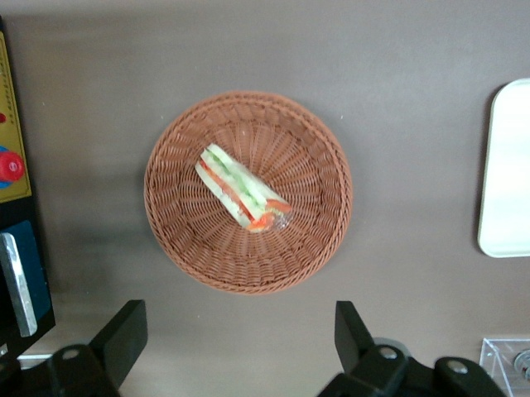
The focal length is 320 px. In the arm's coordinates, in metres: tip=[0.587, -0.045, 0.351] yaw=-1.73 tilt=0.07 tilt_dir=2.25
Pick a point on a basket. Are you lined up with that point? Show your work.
Basket: pixel (228, 251)
Spot straight below the gripper: (265, 202)
Error right in the picture ≈ -0.067 m
Error up in the picture ≈ -0.102 m
Picture right, in the arm's axes = (cos(yaw), sin(yaw)) = (cos(-1.73), sin(-1.73)) = (-0.159, -0.987)
Picture up, in the arm's axes = (-sin(yaw), cos(yaw)) = (0.987, -0.159)
Move = error right · picture right + error up · picture up = -0.067 · (-0.159, -0.987) + (-0.102) · (0.987, -0.159) = (-0.090, 0.082) m
Goal = tip + move = (0.587, -0.045) + (-0.090, 0.082) = (0.497, 0.037) m
Length of the move = √((-0.090)² + 0.082²) = 0.122 m
Lined up (within 0.02 m)? 0.122 ≥ 0.02, so no
